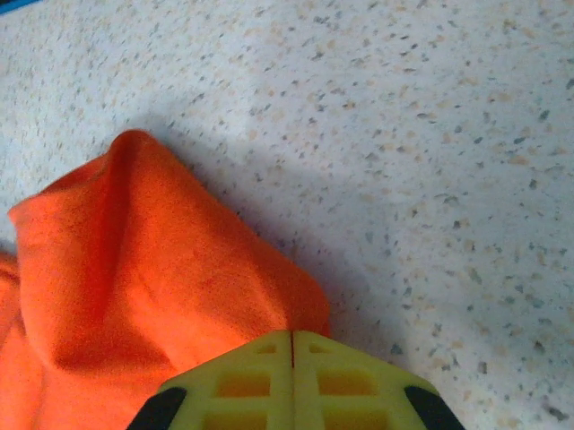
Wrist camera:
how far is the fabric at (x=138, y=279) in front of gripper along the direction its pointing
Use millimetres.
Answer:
45 millimetres
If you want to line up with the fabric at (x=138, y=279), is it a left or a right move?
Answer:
left
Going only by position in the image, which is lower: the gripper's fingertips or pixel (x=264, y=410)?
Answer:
pixel (x=264, y=410)
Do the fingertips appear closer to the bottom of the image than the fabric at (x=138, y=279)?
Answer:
yes
